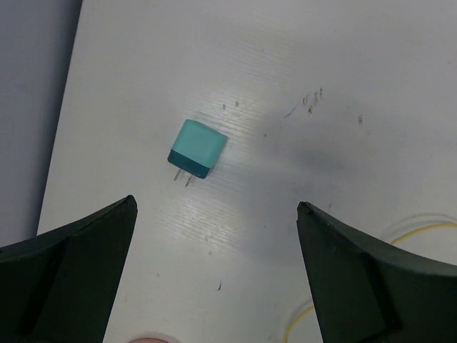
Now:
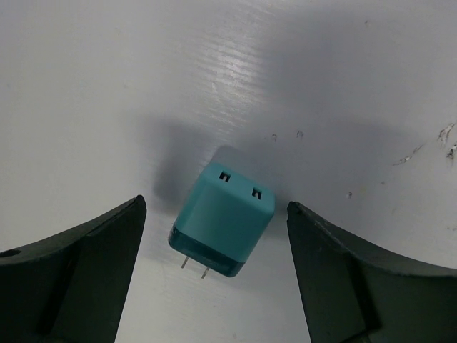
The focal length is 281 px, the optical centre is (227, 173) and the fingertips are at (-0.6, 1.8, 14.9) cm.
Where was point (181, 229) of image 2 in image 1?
[175, 149]
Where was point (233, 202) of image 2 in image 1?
[202, 133]
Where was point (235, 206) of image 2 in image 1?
[204, 135]
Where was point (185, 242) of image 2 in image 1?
[177, 156]
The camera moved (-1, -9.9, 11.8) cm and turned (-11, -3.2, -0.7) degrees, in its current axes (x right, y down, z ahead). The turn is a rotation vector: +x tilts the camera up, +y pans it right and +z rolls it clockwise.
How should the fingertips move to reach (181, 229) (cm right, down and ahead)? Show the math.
In image 1: (175, 149)
Lens distortion: small
With the camera's turn undone = (175, 149) rotated by (11, 3.2, 0.7) degrees = (190, 93)
Parallax in y = 93 - 229 = -136 px
Pixels from centre = 93 - 173 = -80 px
Depth = (focal length * move down - pixels from centre * move ahead) / parallax = (281 * (-9.9) - (-80) * 11.8) / (-136) = (-2781.9 - (-944)) / (-136) = -1837.9 / (-136) = 13.5 cm
Right of the camera = (x - centre x) * depth / focal length = (181 - 227) * 13.5 / 281 = -2.2 cm
Down from the camera = (y - centre y) * depth / focal length = (229 - 173) * 13.5 / 281 = 2.7 cm
From the fingertips = (right, down, depth) - fingertips = (-2.2, 2.7, 13.5) - (-0.6, 1.8, 14.9) = (-1.6, 0.9, -1.4) cm
Is that point where the fingertips would close? yes
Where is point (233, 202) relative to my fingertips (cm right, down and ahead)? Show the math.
In image 1: (202, 133)
Lens distortion: small
With the camera's turn undone = (202, 133) rotated by (11, 3.2, 0.7) degrees = (218, 76)
Parallax in y = 76 - 202 = -126 px
Pixels from centre = 76 - 173 = -97 px
Depth = (focal length * move down - pixels from centre * move ahead) / parallax = (281 * (-9.9) - (-97) * 11.8) / (-126) = (-2781.9 - (-1144.6)) / (-126) = -1637.3 / (-126) = 13.0 cm
Right of the camera = (x - centre x) * depth / focal length = (233 - 227) * 13.0 / 281 = 0.3 cm
Down from the camera = (y - centre y) * depth / focal length = (202 - 173) * 13.0 / 281 = 1.3 cm
From the fingertips = (right, down, depth) - fingertips = (0.3, 1.3, 13.0) - (-0.6, 1.8, 14.9) = (0.9, -0.5, -1.9) cm
Is that point where the fingertips would close? maybe
